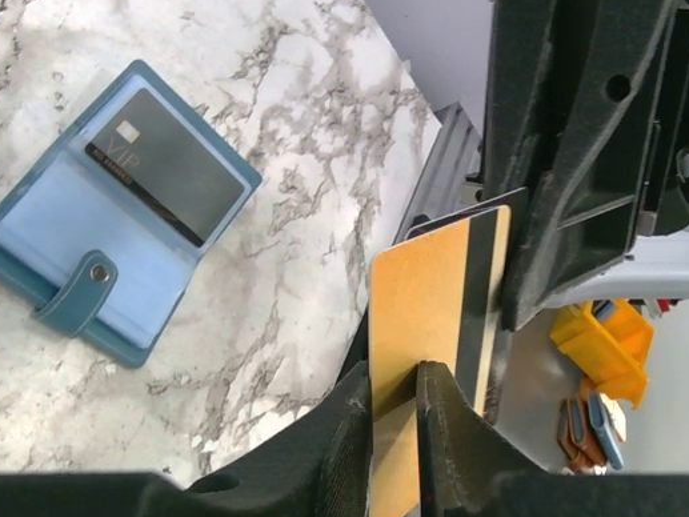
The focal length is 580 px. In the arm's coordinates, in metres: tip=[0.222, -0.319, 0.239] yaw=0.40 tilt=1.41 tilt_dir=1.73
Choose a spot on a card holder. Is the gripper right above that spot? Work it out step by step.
Card holder: pixel (95, 240)
Going straight down, the gripper lands at: (13, 454)
Offset right in the picture ≈ 0.006 m
Offset up in the picture ≈ 0.112 m
Picture right, in the arm's axes = (cos(yaw), sin(yaw)) = (cos(0.40), sin(0.40)) = (0.921, 0.389)
Picture up, in the arm's axes = (-sin(yaw), cos(yaw)) = (-0.389, 0.921)
Move = offset right × picture right + offset up × picture up = 0.006 × (0.921, 0.389) + 0.112 × (-0.389, 0.921) = (-0.038, 0.105) m
New position = tip + move = (0.222, -0.319) + (-0.038, 0.105) = (0.184, -0.214) m
Length of the move = √((-0.038)² + 0.105²) = 0.112 m
Lined up (within 0.02 m)? 0.112 ≥ 0.02, so no
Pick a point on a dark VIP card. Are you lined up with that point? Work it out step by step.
Dark VIP card: pixel (145, 147)
Going straight down, the gripper lands at: (13, 454)
Offset right in the picture ≈ 0.017 m
Offset up in the picture ≈ 0.176 m
Picture right, in the arm's axes = (cos(yaw), sin(yaw)) = (cos(0.40), sin(0.40)) = (0.921, 0.389)
Picture up, in the arm's axes = (-sin(yaw), cos(yaw)) = (-0.389, 0.921)
Move = offset right × picture right + offset up × picture up = 0.017 × (0.921, 0.389) + 0.176 × (-0.389, 0.921) = (-0.053, 0.169) m
New position = tip + move = (0.222, -0.319) + (-0.053, 0.169) = (0.169, -0.150) m
Length of the move = √((-0.053)² + 0.169²) = 0.177 m
Lined up (within 0.02 m)? 0.177 ≥ 0.02, so no
